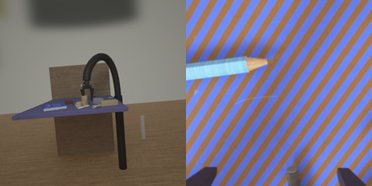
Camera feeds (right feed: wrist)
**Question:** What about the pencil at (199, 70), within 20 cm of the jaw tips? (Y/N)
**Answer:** Y.

